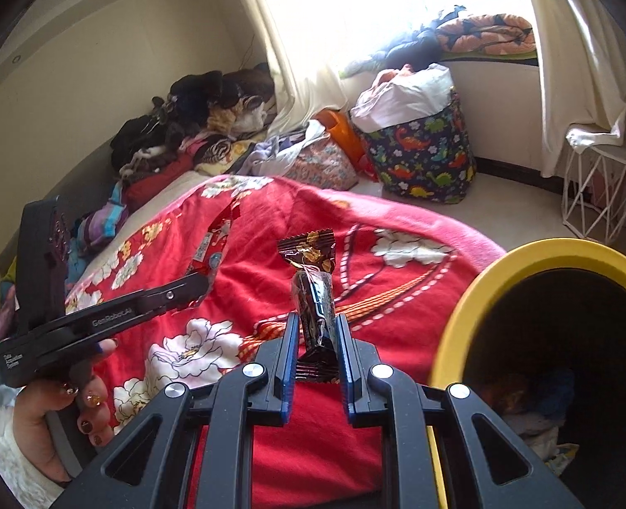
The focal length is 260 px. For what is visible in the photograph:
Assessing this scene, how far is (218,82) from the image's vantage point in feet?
4.268

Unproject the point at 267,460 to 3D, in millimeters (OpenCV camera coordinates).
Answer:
(-32, 141, 130)

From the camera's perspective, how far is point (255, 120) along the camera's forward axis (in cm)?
153.4

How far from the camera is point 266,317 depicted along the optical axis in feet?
0.752

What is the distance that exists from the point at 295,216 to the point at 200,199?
38.7cm

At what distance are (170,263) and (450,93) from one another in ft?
3.800

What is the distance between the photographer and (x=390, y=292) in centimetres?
20.8

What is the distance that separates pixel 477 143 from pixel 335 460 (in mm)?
1450

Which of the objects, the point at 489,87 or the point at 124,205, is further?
the point at 124,205

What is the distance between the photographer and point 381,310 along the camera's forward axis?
0.649 ft

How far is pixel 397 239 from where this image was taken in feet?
0.822

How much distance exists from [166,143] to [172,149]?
0.223ft

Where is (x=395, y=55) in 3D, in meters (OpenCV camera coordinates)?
(0.438, -1.077, 1.007)

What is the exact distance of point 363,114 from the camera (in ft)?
3.118

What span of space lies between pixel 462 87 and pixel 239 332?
1393 mm

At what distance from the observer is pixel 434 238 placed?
233 millimetres

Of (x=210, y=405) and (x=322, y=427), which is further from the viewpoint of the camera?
(x=322, y=427)

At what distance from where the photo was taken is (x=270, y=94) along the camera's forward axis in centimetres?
155.0

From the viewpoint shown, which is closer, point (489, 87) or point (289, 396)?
point (289, 396)

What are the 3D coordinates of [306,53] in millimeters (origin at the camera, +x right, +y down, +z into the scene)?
(-49, -1336, 1310)

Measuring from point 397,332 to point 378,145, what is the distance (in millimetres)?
1086

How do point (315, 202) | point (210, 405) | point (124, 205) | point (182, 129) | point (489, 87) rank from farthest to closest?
point (182, 129), point (124, 205), point (489, 87), point (315, 202), point (210, 405)

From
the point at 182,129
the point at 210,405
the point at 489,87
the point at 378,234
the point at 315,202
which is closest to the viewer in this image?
the point at 210,405
